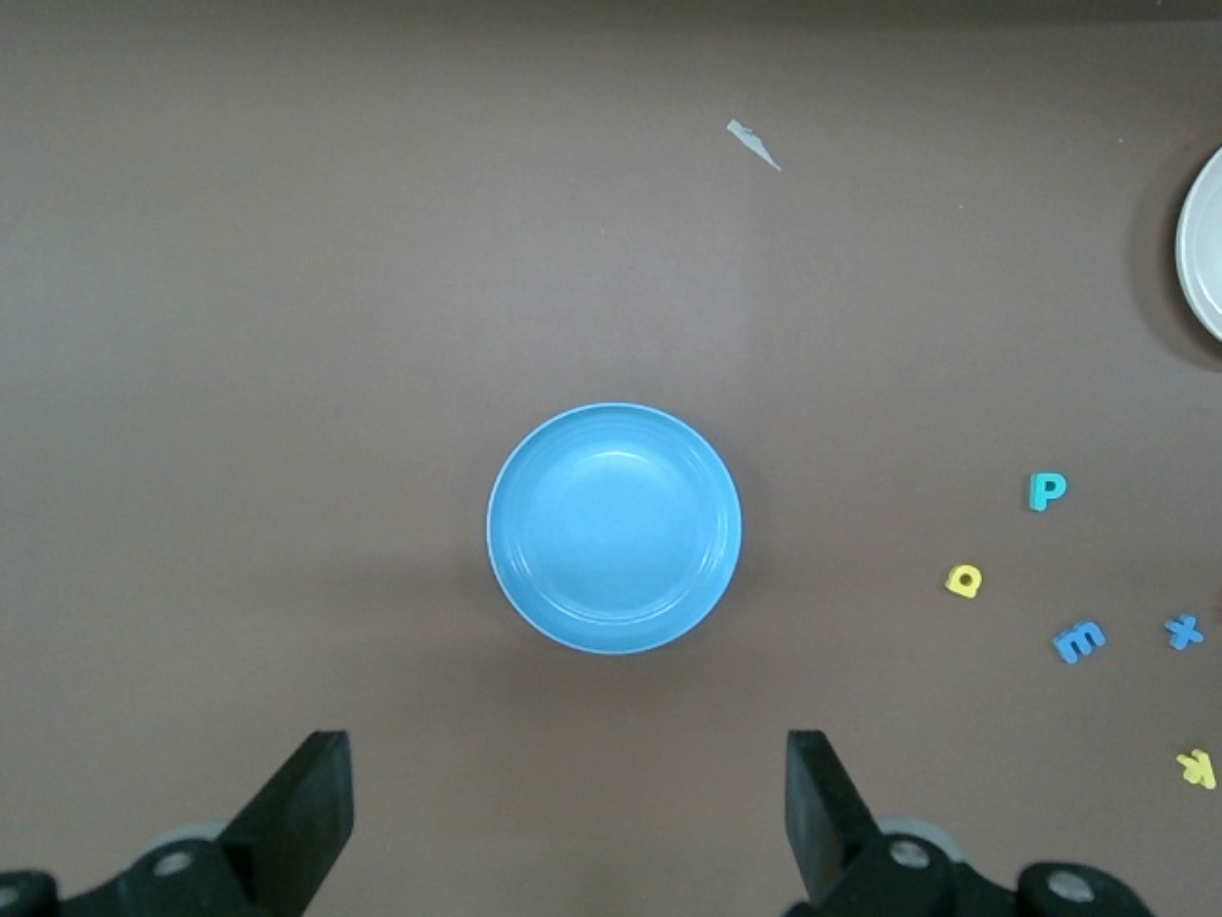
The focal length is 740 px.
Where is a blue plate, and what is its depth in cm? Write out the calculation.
Location: (613, 507)
Edge pixels: (487, 529), (739, 529)
Apparent size = 739 - 487 = 252 px
Real size ≈ 19.5 cm
Depth = focal length · real size / apparent size = 740 · 19.5 / 252 = 57.3 cm
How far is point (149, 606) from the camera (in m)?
0.594
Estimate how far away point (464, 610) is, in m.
0.601
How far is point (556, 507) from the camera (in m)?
0.587
